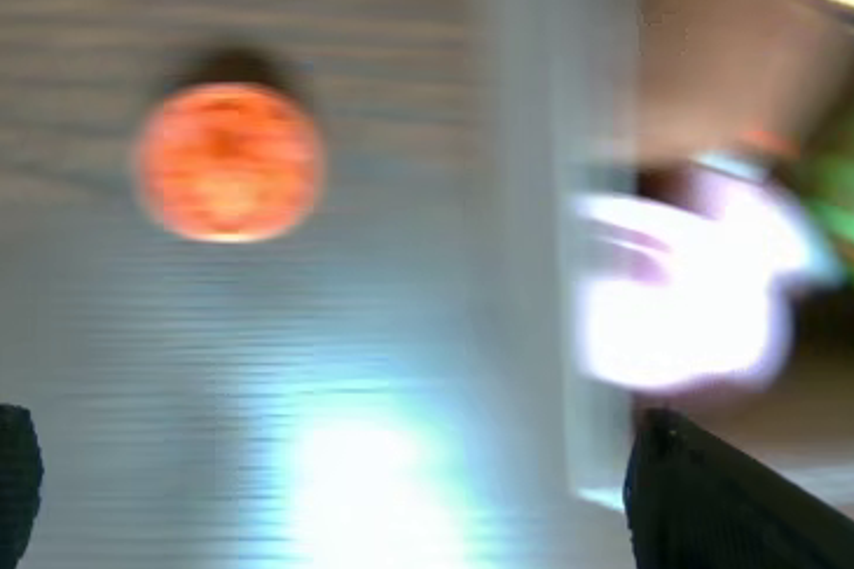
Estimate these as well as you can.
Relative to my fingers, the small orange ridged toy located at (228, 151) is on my left.
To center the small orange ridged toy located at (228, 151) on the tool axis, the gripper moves 1 inch left and 1 inch down.
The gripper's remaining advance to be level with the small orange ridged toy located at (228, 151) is 6 inches.
